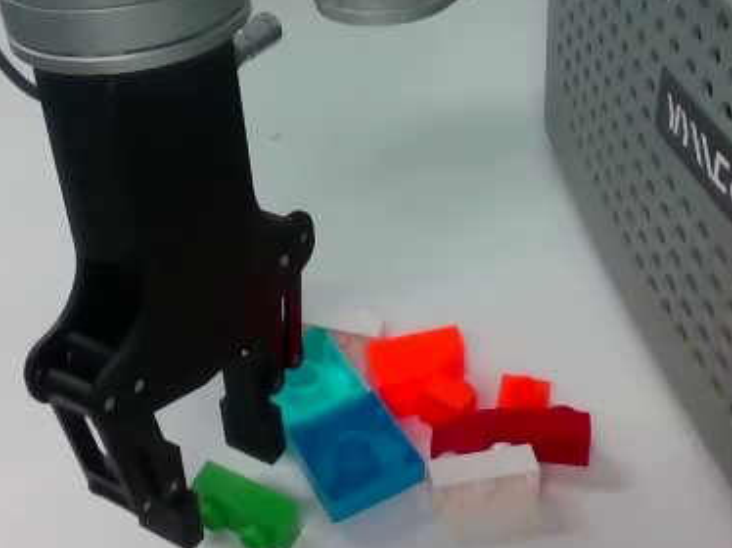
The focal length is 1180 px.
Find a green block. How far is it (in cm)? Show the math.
Pixel: (251, 509)
Opposite edges: (235, 532), (257, 483)
Apparent size = sqrt((257 - 235)^2 + (532 - 483)^2) = 54 px
True size ≈ 1.5 cm
Distance from the camera = focal length * true size / apparent size = 1180 * 1.5 / 54 = 32.8 cm
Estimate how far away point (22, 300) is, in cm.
43.7
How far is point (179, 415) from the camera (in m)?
0.39
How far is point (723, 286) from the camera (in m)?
0.32
